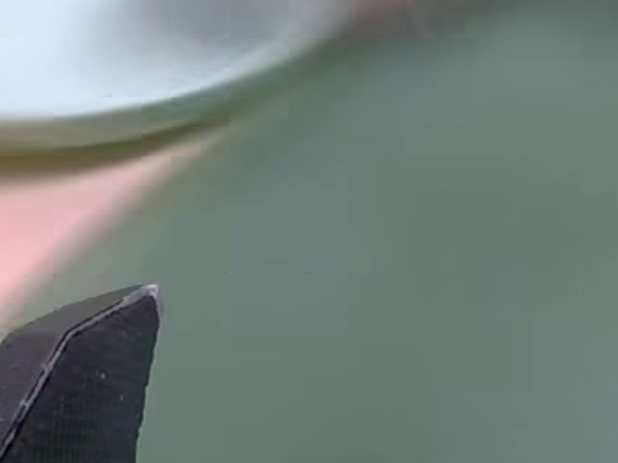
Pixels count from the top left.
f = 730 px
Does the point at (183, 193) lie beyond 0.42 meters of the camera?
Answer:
No
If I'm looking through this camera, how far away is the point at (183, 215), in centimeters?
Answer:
Close to 21 centimeters.
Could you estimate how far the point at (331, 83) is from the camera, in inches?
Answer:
Roughly 10 inches from the viewpoint.
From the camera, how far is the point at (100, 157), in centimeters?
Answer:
The camera is 23 centimeters from the point at (100, 157).
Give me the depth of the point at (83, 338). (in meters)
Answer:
Roughly 0.08 meters.
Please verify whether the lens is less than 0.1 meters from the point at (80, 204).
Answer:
No
